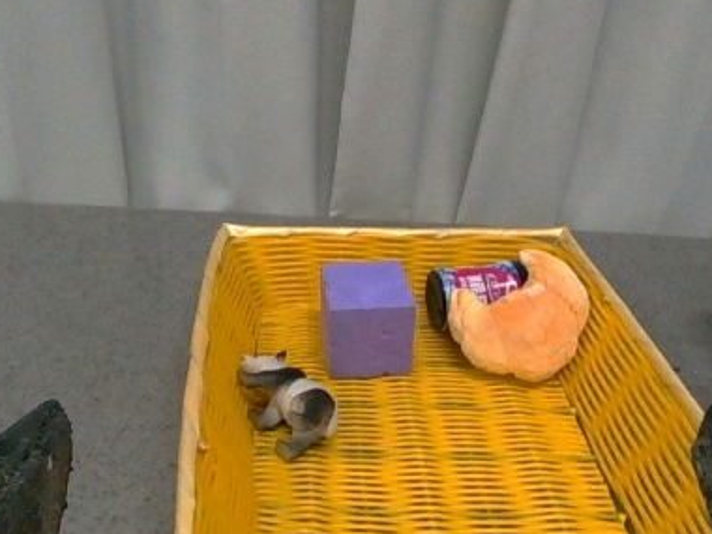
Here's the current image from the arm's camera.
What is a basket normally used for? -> A basket is normally used for holding, storing or carrying items.
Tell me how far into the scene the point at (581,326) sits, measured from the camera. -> 20.7 inches
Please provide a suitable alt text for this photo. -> Several small objects rest inside a woven container on a grey surface in front of a pale curtain.
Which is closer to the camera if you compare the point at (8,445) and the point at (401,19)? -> the point at (8,445)
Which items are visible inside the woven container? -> It holds a purple block, a small animal figurine, a can-like cylinder with a colourful label, and a soft orange crescent-shaped item.
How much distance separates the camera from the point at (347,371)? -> 20.4 inches
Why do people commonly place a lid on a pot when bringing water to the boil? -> A lid traps heat and steam, which helps the water boil more quickly.
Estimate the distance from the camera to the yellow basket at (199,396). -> 16.0 inches
